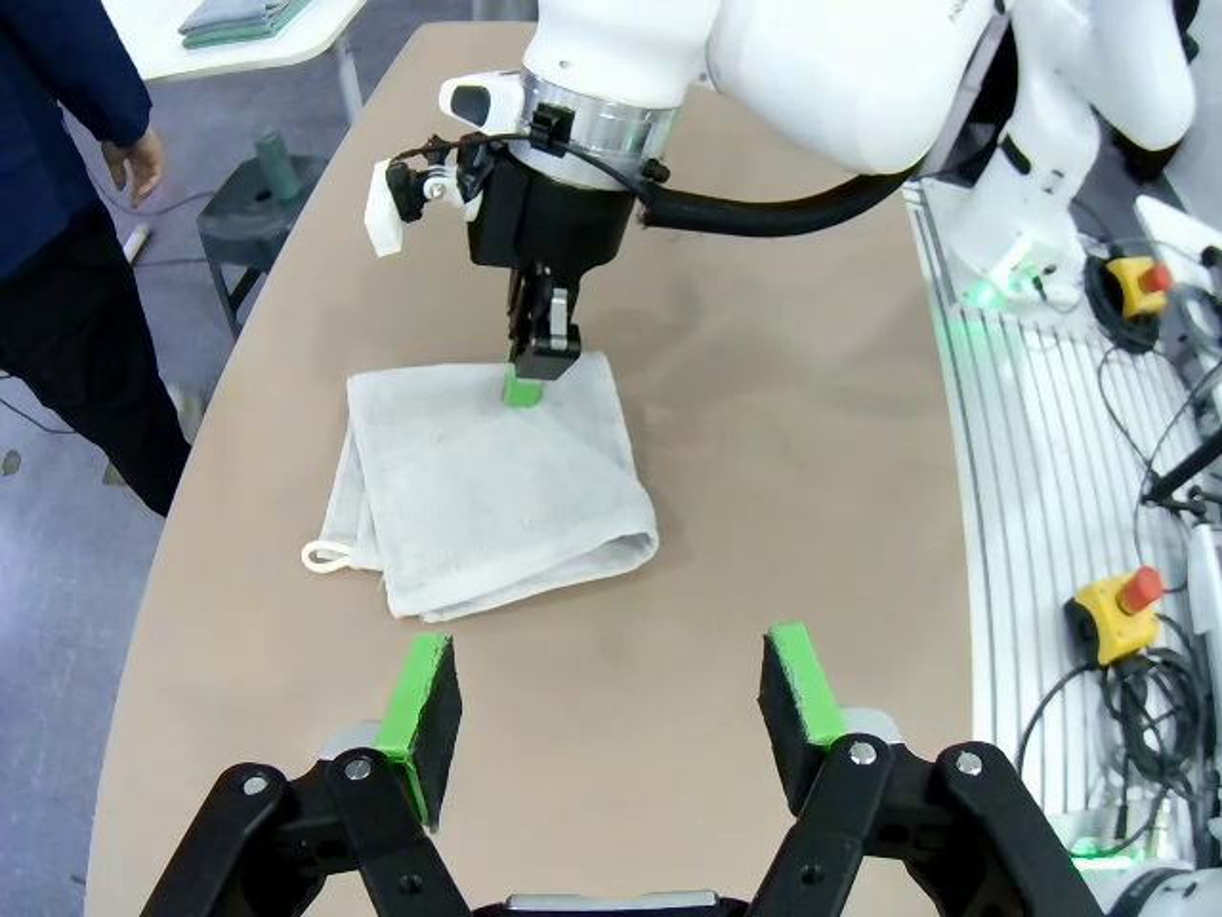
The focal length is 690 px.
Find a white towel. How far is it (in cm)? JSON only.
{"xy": [485, 505], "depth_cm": 46.4}
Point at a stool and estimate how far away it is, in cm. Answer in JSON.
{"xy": [243, 224], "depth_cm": 121.2}
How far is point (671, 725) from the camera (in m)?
0.411
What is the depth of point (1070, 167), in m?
0.603
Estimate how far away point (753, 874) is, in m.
0.370
